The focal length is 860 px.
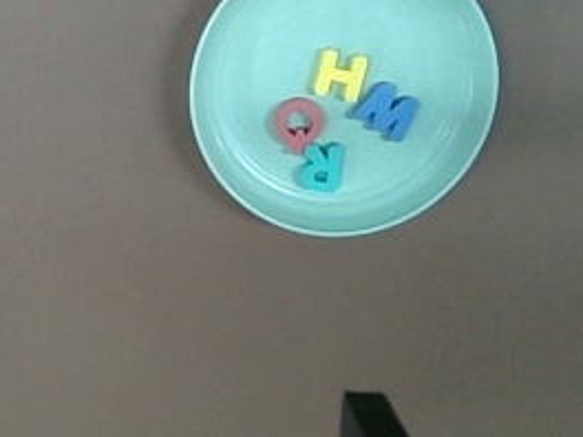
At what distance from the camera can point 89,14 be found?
0.541 metres

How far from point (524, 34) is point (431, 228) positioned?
0.485 ft

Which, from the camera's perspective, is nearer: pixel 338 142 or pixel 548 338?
pixel 338 142

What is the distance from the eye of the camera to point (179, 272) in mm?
619

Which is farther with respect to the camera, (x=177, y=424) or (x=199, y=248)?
(x=177, y=424)

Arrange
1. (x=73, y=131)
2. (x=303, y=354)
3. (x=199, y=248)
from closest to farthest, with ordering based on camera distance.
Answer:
(x=73, y=131), (x=199, y=248), (x=303, y=354)

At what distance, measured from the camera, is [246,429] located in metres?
0.676

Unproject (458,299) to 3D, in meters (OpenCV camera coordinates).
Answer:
(0.117, 0.056, 0.660)

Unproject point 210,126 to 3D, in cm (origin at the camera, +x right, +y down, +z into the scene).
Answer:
(-5.4, -6.1, 56.4)

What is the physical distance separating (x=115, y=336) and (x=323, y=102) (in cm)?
22.8

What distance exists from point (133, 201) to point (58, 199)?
5.3cm

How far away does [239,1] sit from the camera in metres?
0.539

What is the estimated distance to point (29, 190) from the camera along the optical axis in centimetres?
58.0

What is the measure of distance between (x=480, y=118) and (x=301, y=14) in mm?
135

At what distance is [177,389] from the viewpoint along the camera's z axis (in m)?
0.654

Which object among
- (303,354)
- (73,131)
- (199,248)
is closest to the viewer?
(73,131)

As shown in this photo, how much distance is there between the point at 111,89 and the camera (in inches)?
22.11

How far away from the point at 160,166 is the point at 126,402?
188mm

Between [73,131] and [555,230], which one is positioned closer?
[73,131]

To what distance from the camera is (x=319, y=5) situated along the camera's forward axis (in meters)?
0.560

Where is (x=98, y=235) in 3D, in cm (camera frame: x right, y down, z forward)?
(-13.7, 1.2, 59.9)

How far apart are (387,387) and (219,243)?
173 millimetres

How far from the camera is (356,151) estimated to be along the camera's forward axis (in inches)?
23.62
